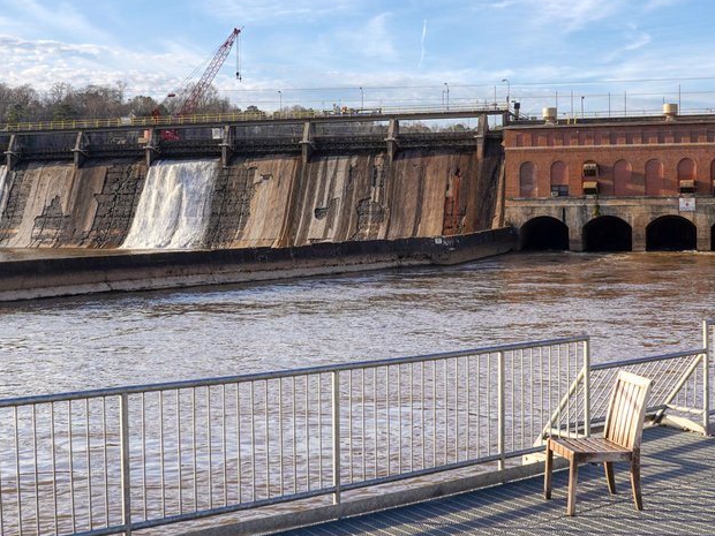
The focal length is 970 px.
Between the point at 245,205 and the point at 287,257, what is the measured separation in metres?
20.0

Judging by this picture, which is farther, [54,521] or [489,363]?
[489,363]

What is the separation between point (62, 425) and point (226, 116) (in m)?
65.9

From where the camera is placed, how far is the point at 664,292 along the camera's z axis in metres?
33.4

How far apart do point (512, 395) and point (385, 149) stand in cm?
4452

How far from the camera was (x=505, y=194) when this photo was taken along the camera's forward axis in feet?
182

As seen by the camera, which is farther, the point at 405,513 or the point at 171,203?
the point at 171,203

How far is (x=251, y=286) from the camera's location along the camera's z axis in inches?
1455

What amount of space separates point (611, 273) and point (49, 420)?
3028 cm

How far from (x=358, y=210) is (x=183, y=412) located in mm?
42569

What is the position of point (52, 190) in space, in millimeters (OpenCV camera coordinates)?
(-20271, -5174, 64208)

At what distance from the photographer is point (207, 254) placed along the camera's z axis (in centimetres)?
3701

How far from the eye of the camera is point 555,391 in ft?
50.8

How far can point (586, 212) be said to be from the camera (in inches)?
2130

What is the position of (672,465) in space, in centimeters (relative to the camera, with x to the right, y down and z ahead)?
(288, 179, 888)

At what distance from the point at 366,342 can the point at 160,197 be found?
134 ft

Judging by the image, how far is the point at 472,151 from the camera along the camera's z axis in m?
58.4

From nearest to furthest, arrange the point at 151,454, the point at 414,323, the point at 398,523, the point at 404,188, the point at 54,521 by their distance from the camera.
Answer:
the point at 398,523 → the point at 54,521 → the point at 151,454 → the point at 414,323 → the point at 404,188

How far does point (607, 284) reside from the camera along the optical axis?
36674 mm

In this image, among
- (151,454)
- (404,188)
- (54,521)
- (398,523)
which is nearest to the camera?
(398,523)

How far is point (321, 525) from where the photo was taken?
7.39m

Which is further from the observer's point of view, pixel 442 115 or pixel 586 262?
pixel 442 115

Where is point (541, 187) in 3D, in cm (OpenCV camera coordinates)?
(1054, -465, 5502)
